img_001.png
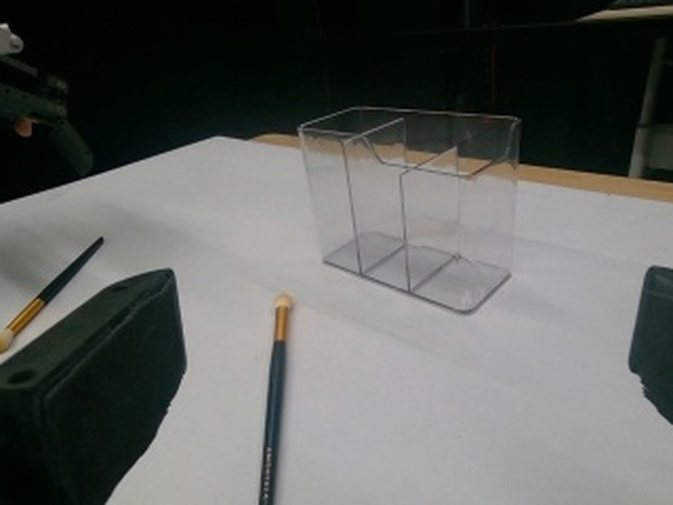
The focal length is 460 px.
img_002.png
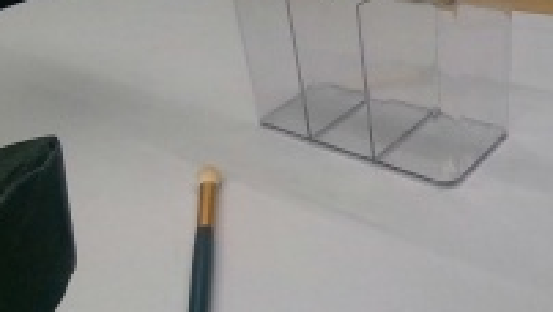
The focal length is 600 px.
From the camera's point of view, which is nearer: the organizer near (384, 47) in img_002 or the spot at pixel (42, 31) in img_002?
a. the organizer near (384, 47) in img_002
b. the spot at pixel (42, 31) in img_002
a.
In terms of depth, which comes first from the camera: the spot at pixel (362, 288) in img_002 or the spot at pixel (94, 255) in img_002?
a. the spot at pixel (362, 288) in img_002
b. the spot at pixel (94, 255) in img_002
a.
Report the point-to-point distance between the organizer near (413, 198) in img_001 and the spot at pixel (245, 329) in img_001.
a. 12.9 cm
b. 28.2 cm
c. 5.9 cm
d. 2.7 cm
a.
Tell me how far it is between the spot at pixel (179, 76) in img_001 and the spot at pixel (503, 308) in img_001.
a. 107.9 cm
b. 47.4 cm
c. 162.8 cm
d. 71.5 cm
a.
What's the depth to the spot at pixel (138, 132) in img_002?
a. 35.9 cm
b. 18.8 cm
a.
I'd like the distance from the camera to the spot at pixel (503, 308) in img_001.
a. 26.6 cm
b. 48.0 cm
a.
